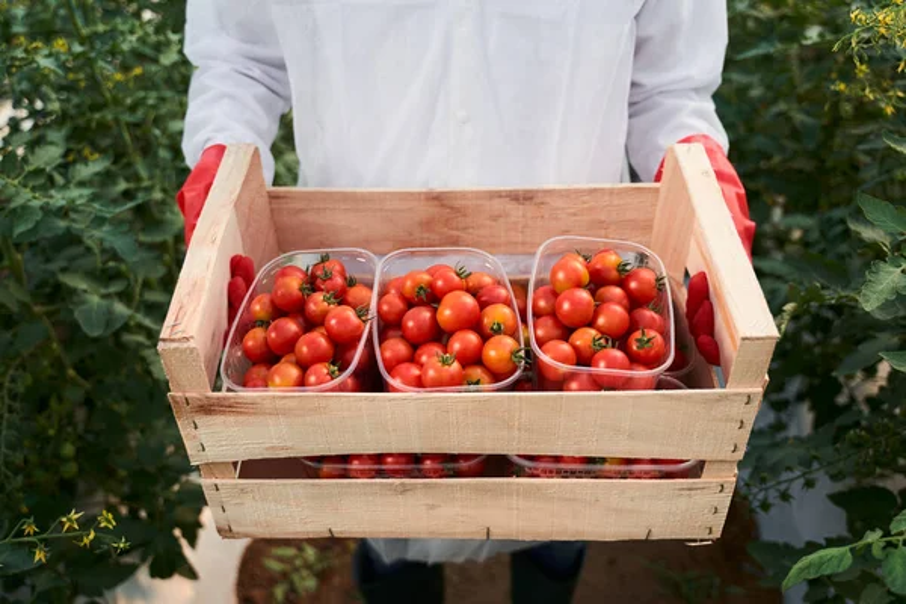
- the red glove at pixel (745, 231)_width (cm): 10.2
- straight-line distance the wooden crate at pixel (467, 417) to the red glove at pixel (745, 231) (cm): 32.3
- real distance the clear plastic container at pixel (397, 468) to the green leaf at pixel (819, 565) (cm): 35.2
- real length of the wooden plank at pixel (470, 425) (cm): 45.5
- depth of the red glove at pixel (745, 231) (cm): 109.9
